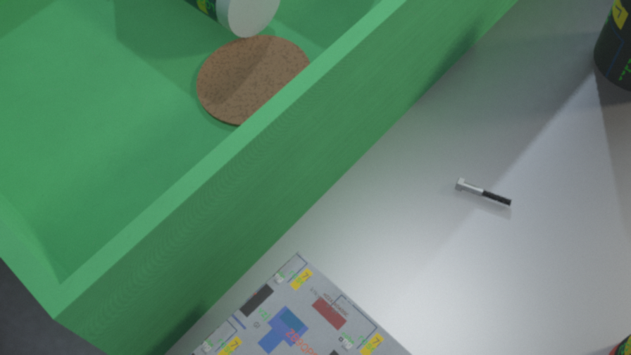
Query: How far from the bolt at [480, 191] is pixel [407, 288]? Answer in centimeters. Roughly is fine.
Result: 9 centimeters
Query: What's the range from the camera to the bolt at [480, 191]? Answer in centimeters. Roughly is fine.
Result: 41 centimeters
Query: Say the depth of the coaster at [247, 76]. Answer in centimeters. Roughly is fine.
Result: 49 centimeters
